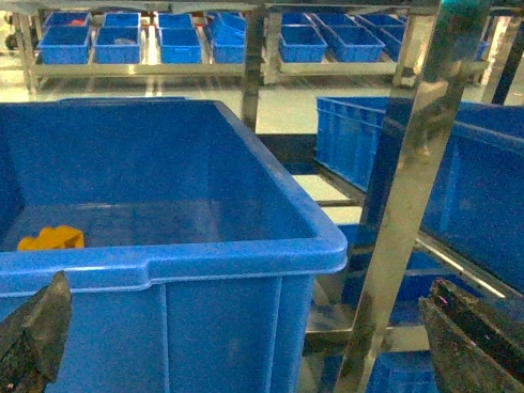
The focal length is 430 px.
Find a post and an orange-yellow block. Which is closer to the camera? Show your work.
Post: at (411, 206), depth: about 36.5 cm
Orange-yellow block: at (49, 240), depth: about 53.1 cm
Comparison: 36.5 < 53.1
Closer: post
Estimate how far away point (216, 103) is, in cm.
66.3
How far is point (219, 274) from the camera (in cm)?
23.1
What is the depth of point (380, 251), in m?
0.39
